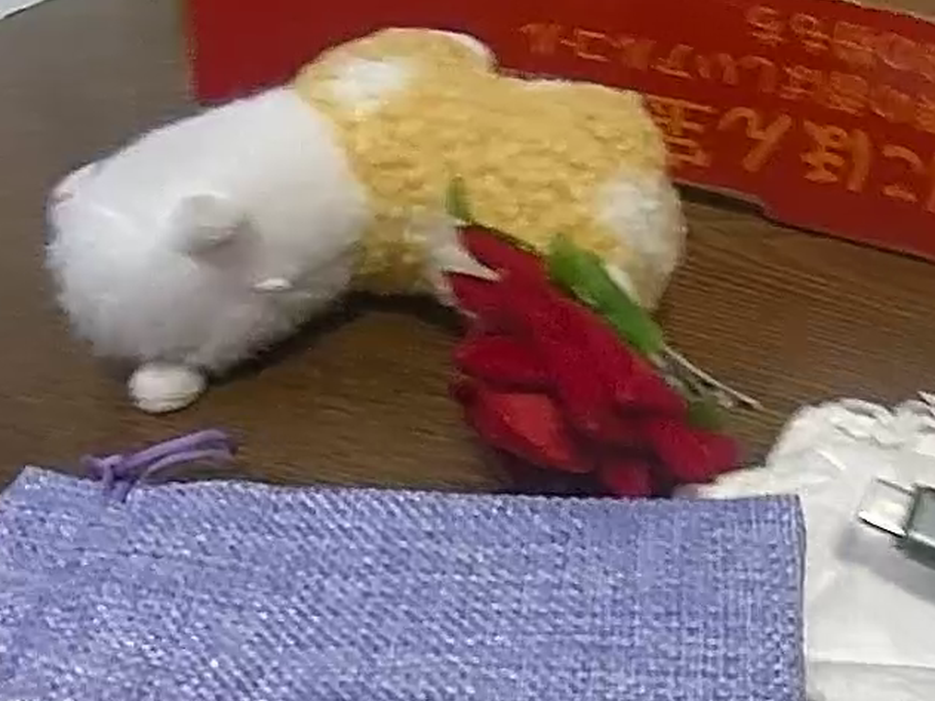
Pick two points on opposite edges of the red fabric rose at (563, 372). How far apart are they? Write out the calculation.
Actual span ~ 3.5 cm
Endpoints: (474, 433), (647, 316)
Span in the image = sqrt((647 - 474)**2 + (433 - 316)**2) = 209 px
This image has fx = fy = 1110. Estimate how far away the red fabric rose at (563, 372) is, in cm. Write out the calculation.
Depth = focal length * actual span / span in the image = 1110 * 3.5 / 209 = 18.6 cm
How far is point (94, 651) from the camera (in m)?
0.16
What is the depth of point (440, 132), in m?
0.22
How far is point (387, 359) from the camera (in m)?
0.24
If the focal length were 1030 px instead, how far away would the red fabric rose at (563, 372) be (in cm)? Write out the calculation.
Depth = focal length * actual span / span in the image = 1030 * 3.5 / 209 = 17.2 cm
